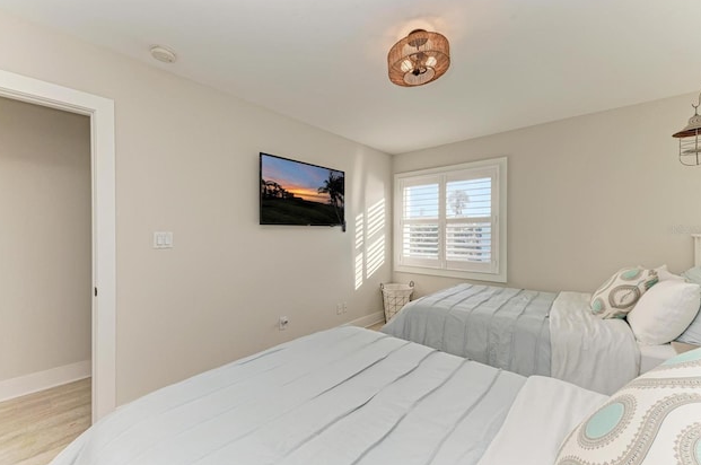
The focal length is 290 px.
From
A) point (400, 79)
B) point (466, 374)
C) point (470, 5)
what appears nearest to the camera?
point (466, 374)

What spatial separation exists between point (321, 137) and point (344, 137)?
38cm

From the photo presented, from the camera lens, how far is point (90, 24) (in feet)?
5.43

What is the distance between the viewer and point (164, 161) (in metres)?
2.13

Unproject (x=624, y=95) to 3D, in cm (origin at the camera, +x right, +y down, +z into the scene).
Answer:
(236, -119, 254)

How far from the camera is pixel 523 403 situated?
103 cm

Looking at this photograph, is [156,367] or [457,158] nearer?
[156,367]

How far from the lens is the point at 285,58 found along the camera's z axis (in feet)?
6.50

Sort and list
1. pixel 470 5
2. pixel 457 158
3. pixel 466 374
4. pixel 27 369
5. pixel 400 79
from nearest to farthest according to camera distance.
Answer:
pixel 466 374, pixel 470 5, pixel 400 79, pixel 27 369, pixel 457 158

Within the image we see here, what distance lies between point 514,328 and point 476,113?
2037mm

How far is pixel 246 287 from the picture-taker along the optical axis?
2.65m

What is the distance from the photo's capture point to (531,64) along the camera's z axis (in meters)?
2.07

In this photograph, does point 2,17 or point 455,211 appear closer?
point 2,17

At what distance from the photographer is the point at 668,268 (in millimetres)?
2621

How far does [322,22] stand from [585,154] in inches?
113

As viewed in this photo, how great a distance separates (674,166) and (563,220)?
0.90m

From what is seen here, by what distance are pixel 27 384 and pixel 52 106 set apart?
2.22 m

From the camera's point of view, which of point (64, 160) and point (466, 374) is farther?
point (64, 160)

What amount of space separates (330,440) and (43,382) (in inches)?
118

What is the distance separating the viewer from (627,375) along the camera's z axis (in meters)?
1.68

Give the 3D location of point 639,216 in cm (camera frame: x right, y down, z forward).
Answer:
(267, -15, 273)

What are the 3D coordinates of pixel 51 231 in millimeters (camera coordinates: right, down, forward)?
(-2597, -7, 2491)

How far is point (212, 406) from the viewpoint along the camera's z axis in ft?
3.26
